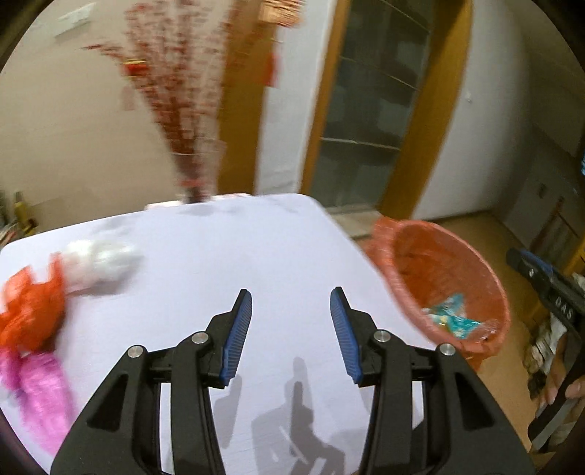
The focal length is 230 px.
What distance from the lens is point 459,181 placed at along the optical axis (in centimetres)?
161.9

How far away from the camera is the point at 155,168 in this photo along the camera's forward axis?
0.713 meters

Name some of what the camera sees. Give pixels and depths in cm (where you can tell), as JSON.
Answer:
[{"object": "crumpled white wad", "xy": [100, 263], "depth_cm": 17.3}, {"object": "pink wrapper", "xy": [42, 394]}, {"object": "white table", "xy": [226, 248], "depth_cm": 28.1}, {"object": "orange wrapper", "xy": [31, 310]}, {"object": "orange bin", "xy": [438, 255], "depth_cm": 40.8}]

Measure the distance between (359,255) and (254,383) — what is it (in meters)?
0.220

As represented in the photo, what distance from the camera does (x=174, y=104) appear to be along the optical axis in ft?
1.149

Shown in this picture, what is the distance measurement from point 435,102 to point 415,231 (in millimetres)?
1339

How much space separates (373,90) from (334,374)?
4.781ft

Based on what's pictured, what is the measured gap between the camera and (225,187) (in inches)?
34.13

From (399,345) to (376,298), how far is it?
200 mm

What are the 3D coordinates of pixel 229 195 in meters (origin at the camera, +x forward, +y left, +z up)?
(0.782, 0.223, 0.152)

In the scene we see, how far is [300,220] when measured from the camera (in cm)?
35.4

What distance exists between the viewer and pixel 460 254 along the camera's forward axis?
37.6 centimetres

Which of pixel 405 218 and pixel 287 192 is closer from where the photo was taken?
pixel 287 192

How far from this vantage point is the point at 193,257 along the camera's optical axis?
0.847 feet

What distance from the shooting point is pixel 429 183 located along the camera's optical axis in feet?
4.727

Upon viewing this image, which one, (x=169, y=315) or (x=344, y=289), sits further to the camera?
(x=344, y=289)

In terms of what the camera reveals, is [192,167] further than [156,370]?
Yes

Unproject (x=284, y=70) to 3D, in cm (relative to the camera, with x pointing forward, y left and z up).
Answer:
(64.2, 2.4, 59.4)
